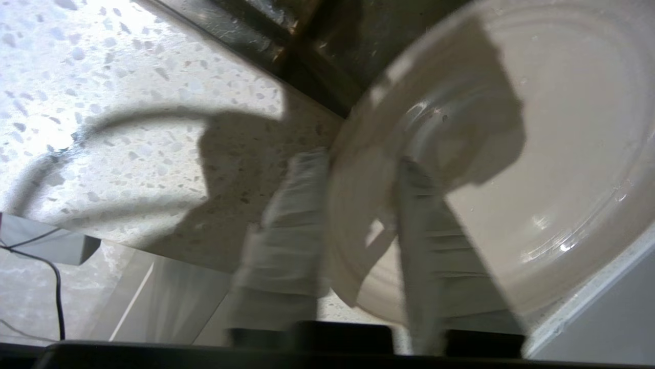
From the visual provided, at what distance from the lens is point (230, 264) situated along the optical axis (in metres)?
0.172

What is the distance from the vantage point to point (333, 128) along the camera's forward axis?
0.496ft

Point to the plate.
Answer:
(537,169)
